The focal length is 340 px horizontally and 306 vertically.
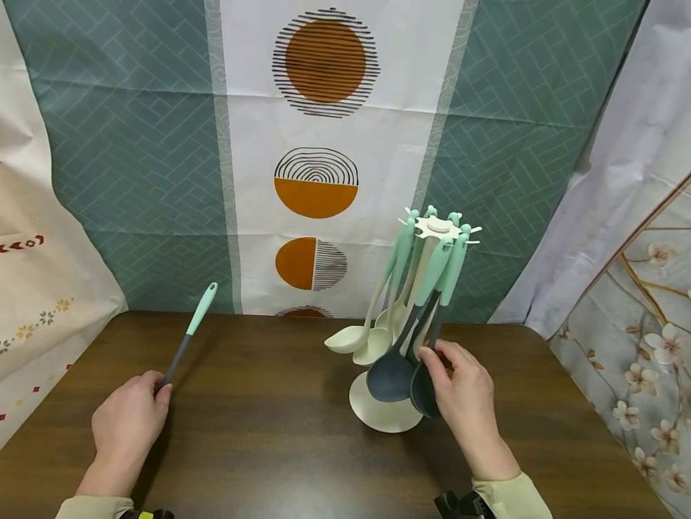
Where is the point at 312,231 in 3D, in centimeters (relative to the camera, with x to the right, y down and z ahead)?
(-6.5, -6.1, 67.4)

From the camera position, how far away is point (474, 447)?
405 millimetres

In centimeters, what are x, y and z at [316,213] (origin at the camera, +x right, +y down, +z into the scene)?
(-5.6, -9.8, 64.5)

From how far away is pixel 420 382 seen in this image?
1.783 ft

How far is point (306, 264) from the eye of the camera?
70.8cm

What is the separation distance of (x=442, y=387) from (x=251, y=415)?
334 mm

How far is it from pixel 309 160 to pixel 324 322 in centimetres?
42.5

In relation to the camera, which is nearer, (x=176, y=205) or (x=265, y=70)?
(x=265, y=70)

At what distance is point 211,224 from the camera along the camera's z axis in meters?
0.64

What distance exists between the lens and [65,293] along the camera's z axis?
629 millimetres

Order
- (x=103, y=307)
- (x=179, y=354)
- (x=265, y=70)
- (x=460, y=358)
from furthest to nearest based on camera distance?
(x=103, y=307) → (x=179, y=354) → (x=265, y=70) → (x=460, y=358)

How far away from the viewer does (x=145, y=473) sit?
1.627ft

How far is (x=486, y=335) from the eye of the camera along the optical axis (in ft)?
2.65

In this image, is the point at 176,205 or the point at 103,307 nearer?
the point at 176,205

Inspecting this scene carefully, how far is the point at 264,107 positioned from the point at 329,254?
31.7 cm

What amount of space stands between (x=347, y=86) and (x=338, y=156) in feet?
0.39

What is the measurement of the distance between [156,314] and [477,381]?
2.289 ft

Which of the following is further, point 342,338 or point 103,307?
point 103,307

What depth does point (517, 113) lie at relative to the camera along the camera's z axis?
21.83 inches

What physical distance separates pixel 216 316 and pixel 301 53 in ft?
1.98

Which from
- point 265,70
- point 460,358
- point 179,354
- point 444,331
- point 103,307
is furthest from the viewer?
point 444,331

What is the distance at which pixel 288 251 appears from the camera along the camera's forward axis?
694 millimetres

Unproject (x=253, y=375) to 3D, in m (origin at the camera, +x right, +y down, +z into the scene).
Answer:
(-0.179, 0.249, 0.653)
